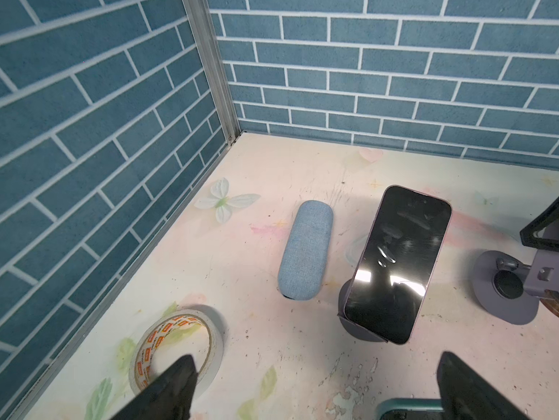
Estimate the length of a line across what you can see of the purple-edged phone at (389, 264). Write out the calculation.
Physical size ≈ 7.1 cm
Edge pixels: (361, 255), (429, 279)
Size in pixels = sqrt((429 - 361)^2 + (279 - 255)^2) = 72 px
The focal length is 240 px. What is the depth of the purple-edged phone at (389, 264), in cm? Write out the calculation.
Distance = focal length * physical size / size in pixels = 240 * 7.1 / 72 = 23.7 cm
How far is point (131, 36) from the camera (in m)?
0.365
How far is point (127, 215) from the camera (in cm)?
41.0
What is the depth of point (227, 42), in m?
0.508
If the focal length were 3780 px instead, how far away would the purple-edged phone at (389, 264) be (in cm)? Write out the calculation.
Distance = focal length * physical size / size in pixels = 3780 * 7.1 / 72 = 372.8 cm
